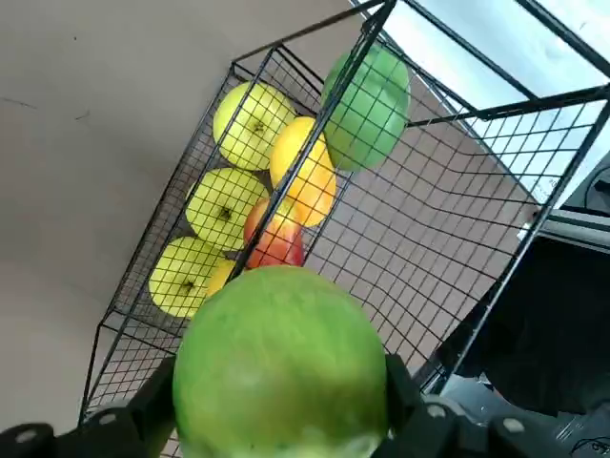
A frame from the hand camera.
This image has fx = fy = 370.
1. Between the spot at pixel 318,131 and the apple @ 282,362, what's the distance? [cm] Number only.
11.2
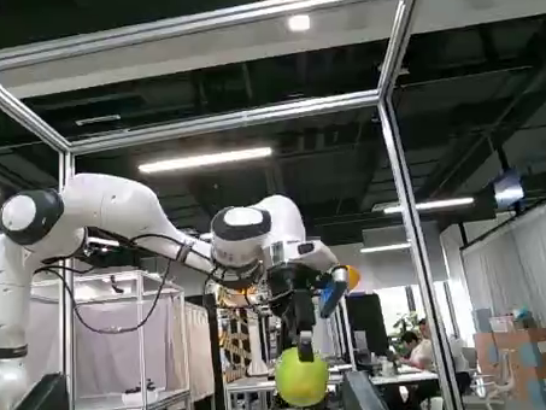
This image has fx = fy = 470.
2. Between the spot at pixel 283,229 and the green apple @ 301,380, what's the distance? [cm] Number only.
25.4
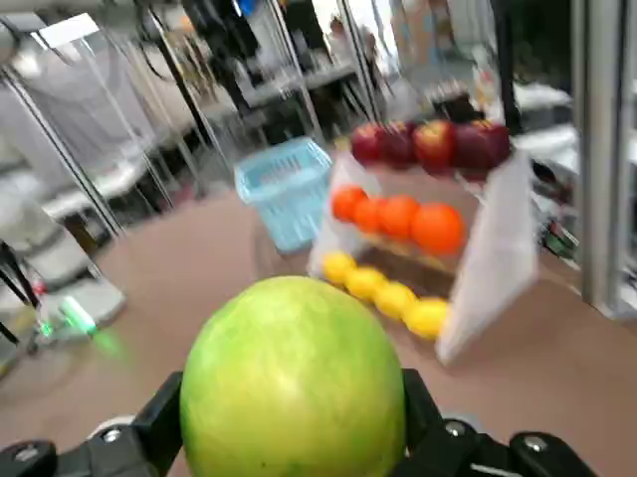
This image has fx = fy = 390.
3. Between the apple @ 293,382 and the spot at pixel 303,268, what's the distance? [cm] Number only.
69.9
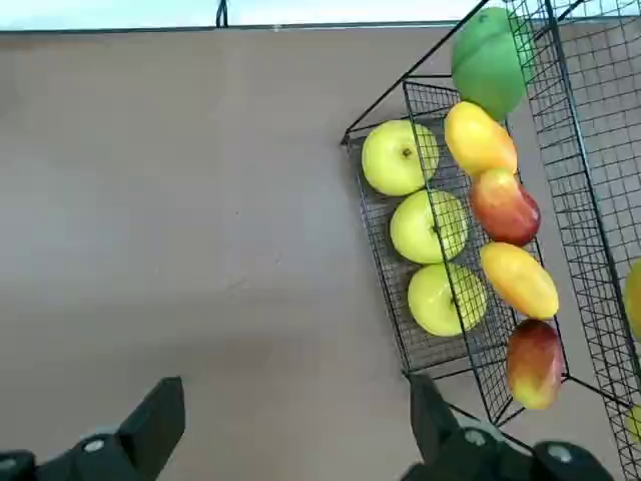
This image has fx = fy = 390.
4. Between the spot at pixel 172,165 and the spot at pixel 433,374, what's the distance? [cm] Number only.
54.7
